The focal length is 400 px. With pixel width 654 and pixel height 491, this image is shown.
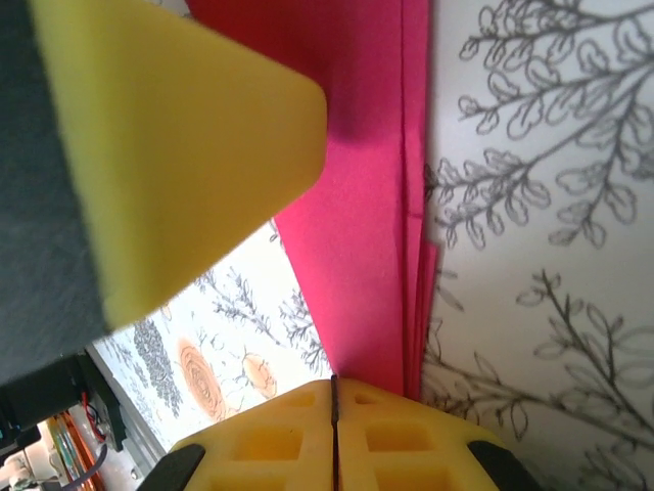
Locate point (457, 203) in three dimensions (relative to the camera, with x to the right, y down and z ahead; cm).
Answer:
(2.0, -0.7, 6.3)

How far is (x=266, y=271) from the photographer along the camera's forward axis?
0.359 feet

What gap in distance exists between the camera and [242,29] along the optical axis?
0.271 ft

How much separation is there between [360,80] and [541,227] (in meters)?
0.037

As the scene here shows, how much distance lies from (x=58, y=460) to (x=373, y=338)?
138.8cm

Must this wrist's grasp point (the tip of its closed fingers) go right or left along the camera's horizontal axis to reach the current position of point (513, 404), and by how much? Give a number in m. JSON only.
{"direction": "right", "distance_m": 0.029}

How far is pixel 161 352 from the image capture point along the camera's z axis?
0.204 m

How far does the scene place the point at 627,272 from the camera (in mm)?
49

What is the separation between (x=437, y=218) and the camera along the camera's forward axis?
66mm

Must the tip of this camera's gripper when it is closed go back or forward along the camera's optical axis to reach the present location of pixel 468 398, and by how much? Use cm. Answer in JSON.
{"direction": "back", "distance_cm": 2.1}

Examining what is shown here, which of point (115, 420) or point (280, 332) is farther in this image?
point (115, 420)

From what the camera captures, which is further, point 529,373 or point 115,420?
point 115,420

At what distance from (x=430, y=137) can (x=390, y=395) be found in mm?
50

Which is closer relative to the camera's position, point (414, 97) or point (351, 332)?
point (414, 97)

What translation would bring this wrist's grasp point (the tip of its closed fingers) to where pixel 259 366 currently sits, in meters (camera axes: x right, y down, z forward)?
(-0.024, 0.004, 0.036)

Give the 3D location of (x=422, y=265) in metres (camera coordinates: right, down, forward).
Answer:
(0.016, 0.004, 0.070)

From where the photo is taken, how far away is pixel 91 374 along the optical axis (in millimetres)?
370

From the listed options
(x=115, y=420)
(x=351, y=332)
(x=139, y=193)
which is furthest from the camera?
(x=115, y=420)

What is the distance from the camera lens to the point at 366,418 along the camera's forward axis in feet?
0.230

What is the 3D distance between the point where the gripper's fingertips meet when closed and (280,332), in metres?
0.027

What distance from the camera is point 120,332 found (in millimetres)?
263

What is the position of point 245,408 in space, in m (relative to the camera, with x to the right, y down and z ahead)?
(-0.031, 0.061, 0.148)

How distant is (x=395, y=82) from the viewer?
6.2cm

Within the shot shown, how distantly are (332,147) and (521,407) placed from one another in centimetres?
5.5

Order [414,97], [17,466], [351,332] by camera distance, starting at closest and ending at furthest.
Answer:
[414,97]
[351,332]
[17,466]

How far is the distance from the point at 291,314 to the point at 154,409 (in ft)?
0.659

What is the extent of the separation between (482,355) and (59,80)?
0.068m
